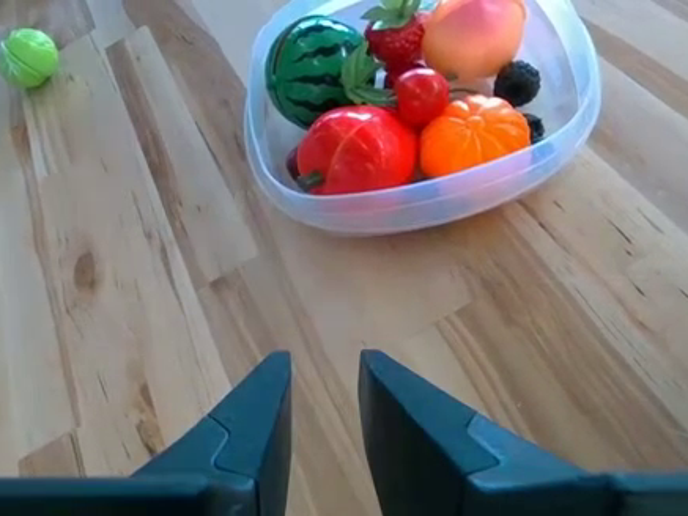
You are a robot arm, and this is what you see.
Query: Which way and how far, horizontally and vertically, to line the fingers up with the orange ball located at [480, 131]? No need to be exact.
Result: 9 cm to the right and 4 cm up.
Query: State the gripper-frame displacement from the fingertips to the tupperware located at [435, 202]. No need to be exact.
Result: 7 cm to the right, 1 cm up and 15 cm forward.
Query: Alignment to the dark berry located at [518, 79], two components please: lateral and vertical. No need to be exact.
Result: 12 cm to the right and 6 cm up.
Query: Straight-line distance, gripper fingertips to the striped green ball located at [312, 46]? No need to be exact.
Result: 23 cm.
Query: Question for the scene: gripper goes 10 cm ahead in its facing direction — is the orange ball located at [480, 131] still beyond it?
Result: Yes.
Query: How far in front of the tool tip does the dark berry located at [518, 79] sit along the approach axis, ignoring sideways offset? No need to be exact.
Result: 20 cm.
